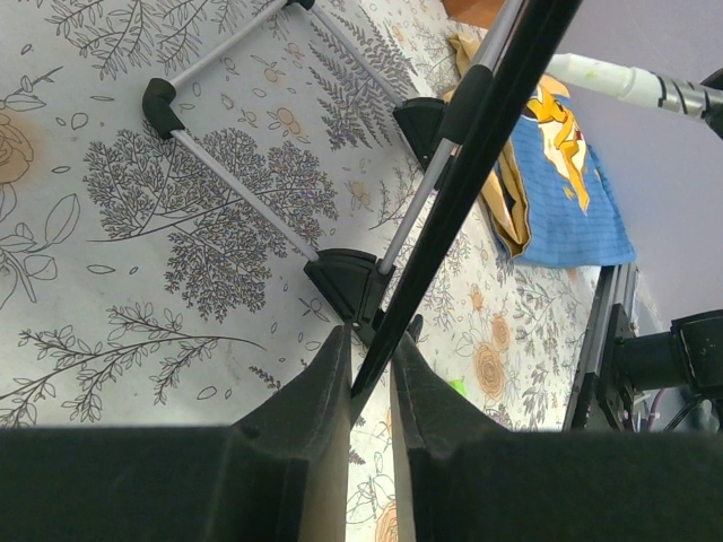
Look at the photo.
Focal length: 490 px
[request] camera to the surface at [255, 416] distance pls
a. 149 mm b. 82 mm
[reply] b
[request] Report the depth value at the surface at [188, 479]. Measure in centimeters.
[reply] 3.2 cm
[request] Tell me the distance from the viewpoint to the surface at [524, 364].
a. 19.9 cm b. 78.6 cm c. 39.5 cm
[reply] c
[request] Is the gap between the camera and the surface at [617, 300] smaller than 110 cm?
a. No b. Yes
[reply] b
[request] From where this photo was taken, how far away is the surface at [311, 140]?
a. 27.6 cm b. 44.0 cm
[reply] a
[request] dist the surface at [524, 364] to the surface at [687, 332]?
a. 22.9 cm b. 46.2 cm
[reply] a
